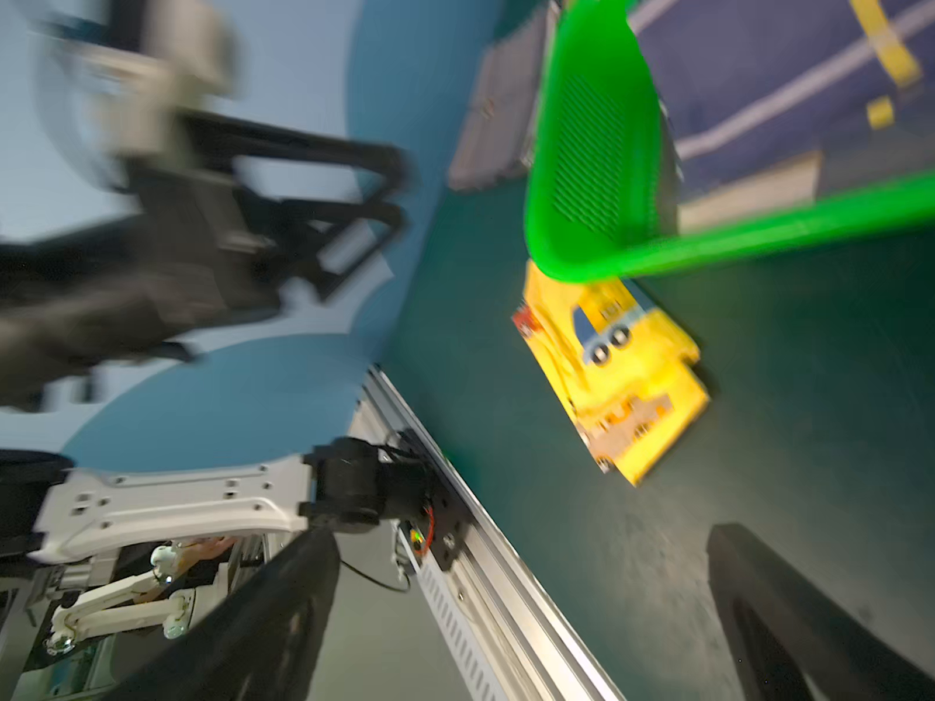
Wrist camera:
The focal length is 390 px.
sideways and up-down end effector shift to the green basket at (603, 166) (centimetres; count right and up as positive) = 8.5, 5.8
TCP to the green basket at (603, 166) along tool axis (centimetres) = 33.6
